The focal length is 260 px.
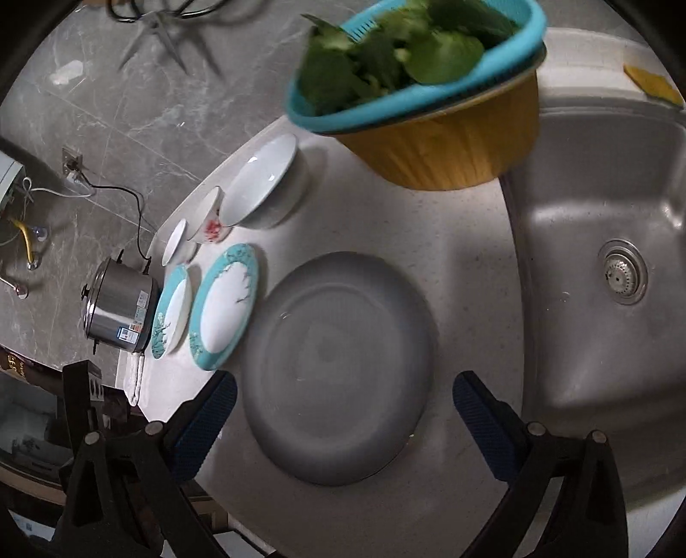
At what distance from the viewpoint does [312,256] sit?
0.270 metres

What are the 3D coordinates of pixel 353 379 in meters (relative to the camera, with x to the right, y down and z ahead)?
(0.007, 0.064, 0.196)

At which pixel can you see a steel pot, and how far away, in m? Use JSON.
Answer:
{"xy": [120, 309], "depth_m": 0.488}

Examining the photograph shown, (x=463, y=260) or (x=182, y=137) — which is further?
(x=182, y=137)

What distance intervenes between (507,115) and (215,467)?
461mm

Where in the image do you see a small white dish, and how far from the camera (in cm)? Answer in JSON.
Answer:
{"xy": [176, 242], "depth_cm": 47.8}

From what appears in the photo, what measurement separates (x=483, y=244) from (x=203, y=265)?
1.576ft

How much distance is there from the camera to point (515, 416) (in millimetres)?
69

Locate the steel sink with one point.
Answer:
(600,266)

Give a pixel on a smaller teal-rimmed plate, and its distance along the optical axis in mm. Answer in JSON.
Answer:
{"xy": [171, 310], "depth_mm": 488}

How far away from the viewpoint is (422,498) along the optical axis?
130 mm

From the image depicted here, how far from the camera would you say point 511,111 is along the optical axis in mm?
111

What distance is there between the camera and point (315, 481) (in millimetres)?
165

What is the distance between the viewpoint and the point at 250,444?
0.236m

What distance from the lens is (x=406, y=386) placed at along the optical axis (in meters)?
0.167

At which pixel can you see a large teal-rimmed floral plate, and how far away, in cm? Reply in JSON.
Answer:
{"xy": [225, 307], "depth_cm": 34.3}

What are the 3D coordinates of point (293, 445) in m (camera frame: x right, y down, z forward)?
(-0.044, 0.128, 0.197)

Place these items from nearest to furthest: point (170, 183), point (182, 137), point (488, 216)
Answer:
point (488, 216), point (182, 137), point (170, 183)

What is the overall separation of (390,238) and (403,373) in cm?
11.4

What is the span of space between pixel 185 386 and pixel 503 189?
49.4cm

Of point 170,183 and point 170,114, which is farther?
point 170,183

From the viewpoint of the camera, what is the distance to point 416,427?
15.4cm

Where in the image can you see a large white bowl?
(261, 189)
